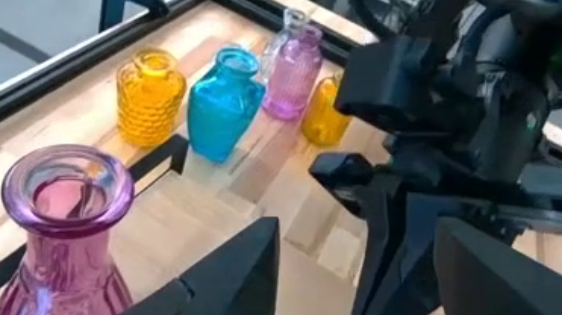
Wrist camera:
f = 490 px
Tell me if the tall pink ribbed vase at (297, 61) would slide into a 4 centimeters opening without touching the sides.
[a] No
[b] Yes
a
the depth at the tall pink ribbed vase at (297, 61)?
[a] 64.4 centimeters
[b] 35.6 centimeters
a
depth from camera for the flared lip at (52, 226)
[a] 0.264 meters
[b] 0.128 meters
b
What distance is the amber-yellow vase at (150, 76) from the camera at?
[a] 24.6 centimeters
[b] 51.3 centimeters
b
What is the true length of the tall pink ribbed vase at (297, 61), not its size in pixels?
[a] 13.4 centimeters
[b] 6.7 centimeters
a
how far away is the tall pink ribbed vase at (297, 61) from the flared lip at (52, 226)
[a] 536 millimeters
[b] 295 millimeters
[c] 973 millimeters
a
